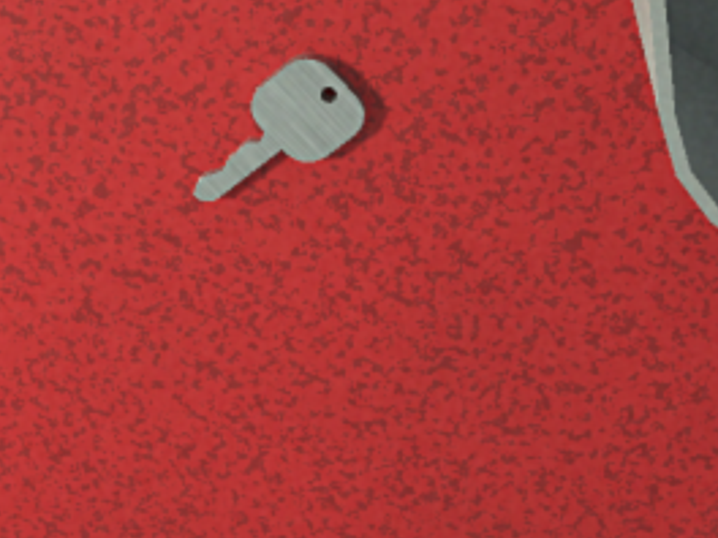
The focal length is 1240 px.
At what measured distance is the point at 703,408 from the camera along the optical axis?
0.326m

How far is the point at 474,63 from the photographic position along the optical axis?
0.280 meters

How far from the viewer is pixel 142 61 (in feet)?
0.947

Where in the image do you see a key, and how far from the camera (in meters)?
[292, 120], 0.289 meters

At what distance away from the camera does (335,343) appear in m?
0.327

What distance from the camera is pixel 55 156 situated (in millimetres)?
305

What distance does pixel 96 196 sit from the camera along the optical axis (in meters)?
0.310
